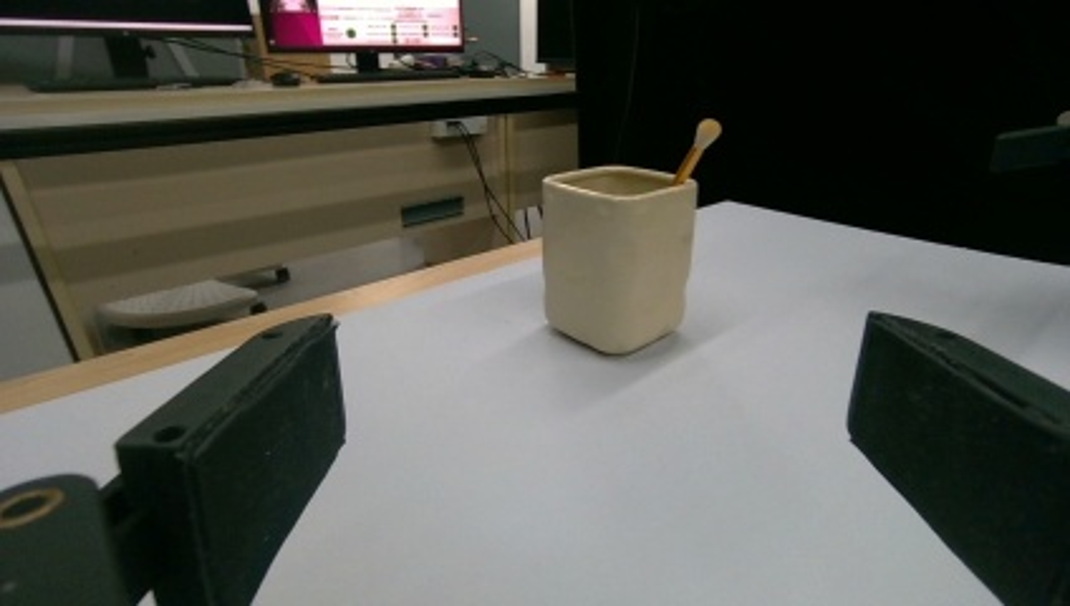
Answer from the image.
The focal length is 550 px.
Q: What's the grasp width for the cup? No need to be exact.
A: 4 inches
